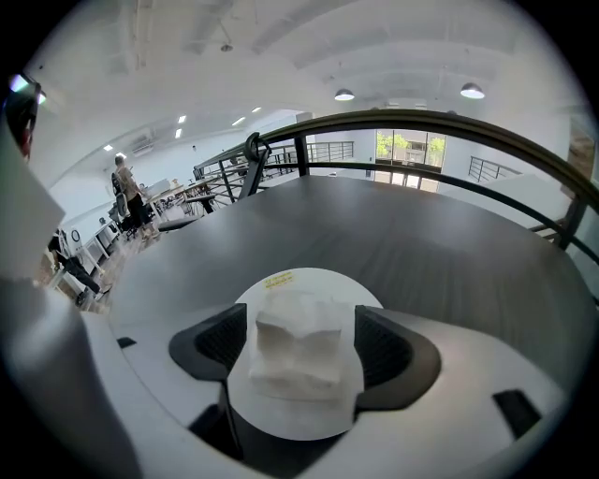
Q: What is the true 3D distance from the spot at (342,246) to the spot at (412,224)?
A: 17.0 cm
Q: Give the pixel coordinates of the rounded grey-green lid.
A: Not in view
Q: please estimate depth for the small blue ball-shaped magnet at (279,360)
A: No small blue ball-shaped magnet in this image
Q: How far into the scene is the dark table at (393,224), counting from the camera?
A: 25.2 cm
